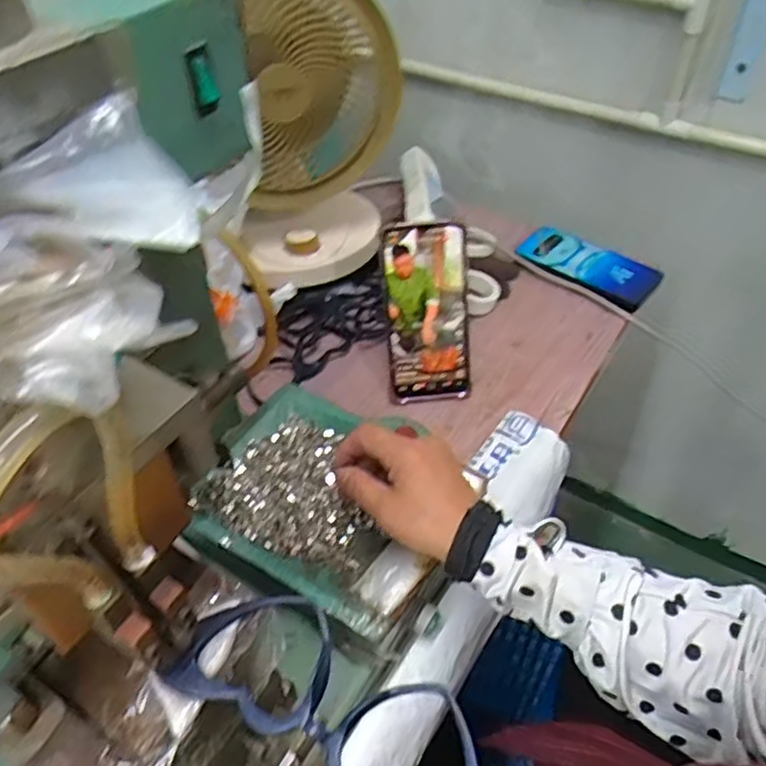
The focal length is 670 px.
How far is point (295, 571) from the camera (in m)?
0.49
